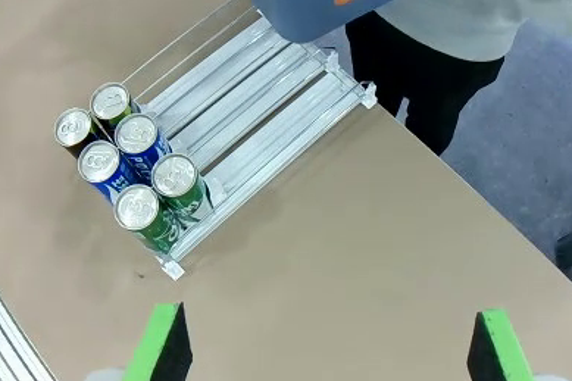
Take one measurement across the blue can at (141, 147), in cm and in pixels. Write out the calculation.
Actual span ≈ 4.9 cm
Edges: (127, 158), (162, 134)
Span in pixels = √((162 - 127)² + (158 - 134)²) = 42 px
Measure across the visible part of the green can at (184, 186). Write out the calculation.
Actual span ≈ 4.8 cm
Edges: (165, 201), (199, 175)
Span in pixels = √((199 - 165)² + (201 - 175)²) = 43 px
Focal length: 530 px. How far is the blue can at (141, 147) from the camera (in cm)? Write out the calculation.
Distance from the camera = focal length · actual span / span in pixels = 530 · 4.9 / 42 = 61.8 cm
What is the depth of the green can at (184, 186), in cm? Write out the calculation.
Distance from the camera = focal length · actual span / span in pixels = 530 · 4.8 / 43 = 59.2 cm
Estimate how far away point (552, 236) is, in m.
1.641
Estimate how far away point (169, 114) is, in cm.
74.5
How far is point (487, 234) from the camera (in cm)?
70.2
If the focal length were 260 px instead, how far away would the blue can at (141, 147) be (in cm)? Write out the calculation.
Distance from the camera = focal length · actual span / span in pixels = 260 · 4.9 / 42 = 30.3 cm
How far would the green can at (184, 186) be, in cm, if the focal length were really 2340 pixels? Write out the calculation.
Distance from the camera = focal length · actual span / span in pixels = 2340 · 4.8 / 43 = 261.2 cm
